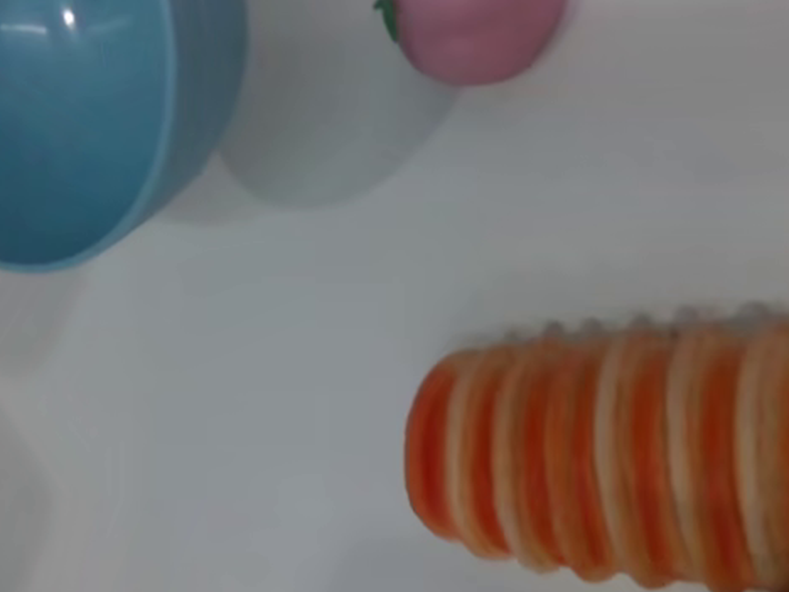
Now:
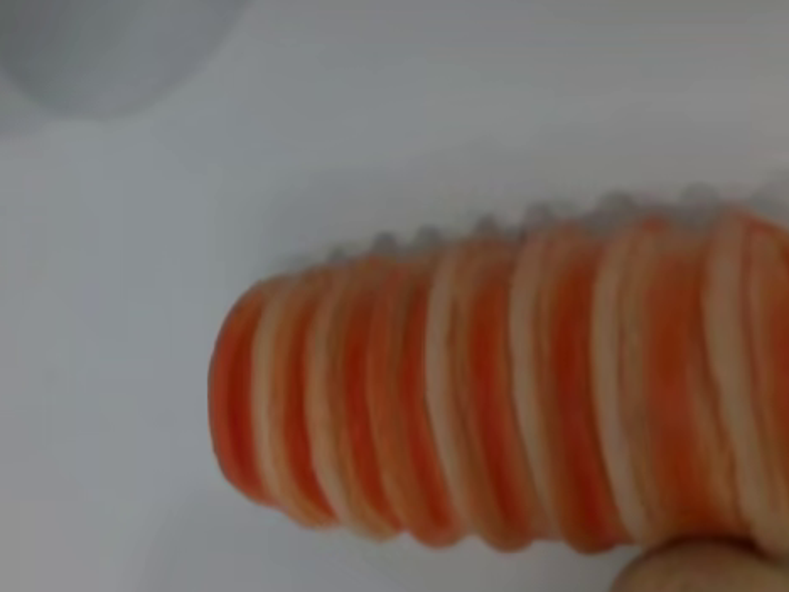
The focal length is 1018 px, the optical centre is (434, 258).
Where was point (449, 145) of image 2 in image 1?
[612, 253]
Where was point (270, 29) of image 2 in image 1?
[468, 150]
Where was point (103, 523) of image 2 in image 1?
[293, 550]
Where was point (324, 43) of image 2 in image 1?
[512, 163]
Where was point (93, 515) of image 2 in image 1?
[285, 542]
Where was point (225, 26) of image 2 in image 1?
[430, 145]
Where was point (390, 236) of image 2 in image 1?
[558, 324]
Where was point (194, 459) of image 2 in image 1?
[377, 500]
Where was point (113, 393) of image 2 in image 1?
[311, 440]
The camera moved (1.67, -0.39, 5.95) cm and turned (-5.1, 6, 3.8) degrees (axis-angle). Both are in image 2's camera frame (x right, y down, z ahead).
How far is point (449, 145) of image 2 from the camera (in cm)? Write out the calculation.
In image 1: (612, 253)
Lens distortion: small
Corrected for the turn = (612, 253) rotated by (5.1, -6, -3.8) degrees = (501, 155)
Shift in x = 501 - 449 = 52 px
Pixels from centre = 501 - 434 = 67 px
Depth = (focal length * move right - pixels from centre * move ahead) / shift = (1018 * 1.67 - 67 * 5.95) / 52 = (1700.06 - 398.65) / 52 = 1301.41 / 52 = 25.0 cm
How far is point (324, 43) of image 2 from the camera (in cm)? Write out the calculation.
In image 1: (512, 163)
Lens distortion: small
Corrected for the turn = (512, 163) rotated by (5.1, -6, -3.8) degrees = (396, 69)
Shift in x = 396 - 324 = 72 px
Pixels from centre = 396 - 434 = -38 px
Depth = (focal length * move right - pixels from centre * move ahead) / shift = (1018 * 1.67 - (-38) * 5.95) / 72 = (1700.06 - (-226.1)) / 72 = 1926.16 / 72 = 26.8 cm
